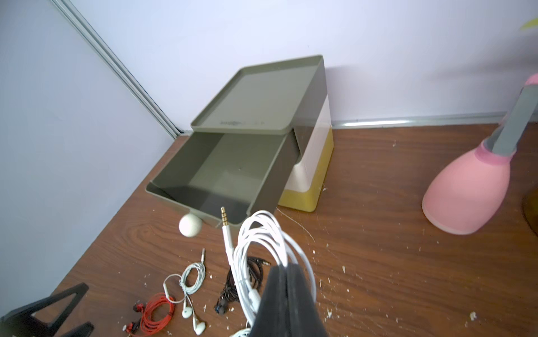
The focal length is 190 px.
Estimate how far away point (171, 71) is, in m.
0.589
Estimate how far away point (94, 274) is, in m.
0.499
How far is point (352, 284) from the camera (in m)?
0.310
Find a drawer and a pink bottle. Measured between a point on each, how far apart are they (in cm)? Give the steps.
Drawer: pixel (262, 186), depth: about 22.0 cm
Pink bottle: pixel (466, 189), depth: about 25.2 cm
Gap in the image plane: about 26.9 cm
Depth gap = 25.2 - 22.0 = 3.2 cm
Distance = sqrt(gap in the image plane^2 + depth gap^2) = sqrt(26.9^2 + 3.2^2) = 27.1 cm
